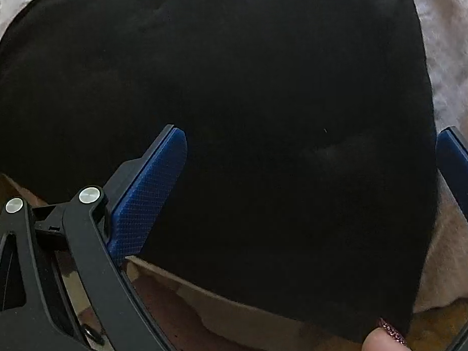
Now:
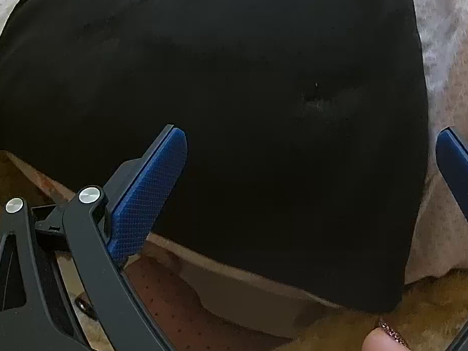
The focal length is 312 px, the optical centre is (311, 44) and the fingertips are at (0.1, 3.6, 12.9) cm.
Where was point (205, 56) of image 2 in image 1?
[210, 95]
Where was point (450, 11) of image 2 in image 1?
[461, 55]
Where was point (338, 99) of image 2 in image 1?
[346, 146]
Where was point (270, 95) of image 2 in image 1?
[277, 140]
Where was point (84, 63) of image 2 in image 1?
[83, 93]
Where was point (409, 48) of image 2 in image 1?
[419, 94]
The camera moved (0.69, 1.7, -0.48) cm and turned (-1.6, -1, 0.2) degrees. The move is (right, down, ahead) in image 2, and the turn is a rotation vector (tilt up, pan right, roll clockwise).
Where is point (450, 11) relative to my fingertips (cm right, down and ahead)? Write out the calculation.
In image 1: (461, 55)
Lens distortion: too large to triangulate
Estimated depth ≈ 14.0 cm
Right of the camera ≈ 6.7 cm
Down from the camera ≈ -1.6 cm
Offset = (right, down, depth) − fingertips = (6.7, -1.6, 14.0) − (0.1, 3.6, 12.9) = (6.6, -5.2, 1.1) cm
If I closed now, would that point be between the fingertips? no
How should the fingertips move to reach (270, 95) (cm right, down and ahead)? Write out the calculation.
In image 1: (277, 140)
Lens distortion: too large to triangulate
Estimated depth ≈ 14.9 cm
Right of the camera = (x − centre x) × depth ÷ focal length = (270 − 311) × 14.9 ÷ 312 = -2.0 cm
Down from the camera = (y − centre y) × depth ÷ focal length = (95 − 44) × 14.9 ÷ 312 = 2.4 cm
Offset = (right, down, depth) − fingertips = (-2.0, 2.4, 14.9) − (0.1, 3.6, 12.9) = (-2.1, -1.2, 2.0) cm
If I closed now, would that point be between the fingertips? no
